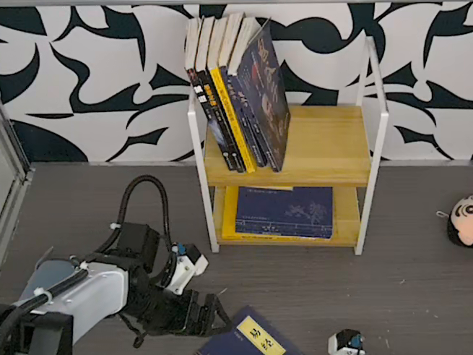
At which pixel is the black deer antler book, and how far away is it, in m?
(224, 124), 0.859 m
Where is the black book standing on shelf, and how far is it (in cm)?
(196, 77), 79.8 cm
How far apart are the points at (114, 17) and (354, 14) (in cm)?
44.7
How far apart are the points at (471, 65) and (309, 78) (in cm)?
32.9
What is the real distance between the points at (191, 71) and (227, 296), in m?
0.431
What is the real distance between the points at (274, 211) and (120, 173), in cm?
41.3
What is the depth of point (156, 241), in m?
0.833
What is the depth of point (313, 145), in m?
0.991
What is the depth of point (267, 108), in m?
0.906
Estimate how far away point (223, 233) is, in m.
1.063
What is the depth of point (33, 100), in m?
1.152
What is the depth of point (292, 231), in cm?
104.5
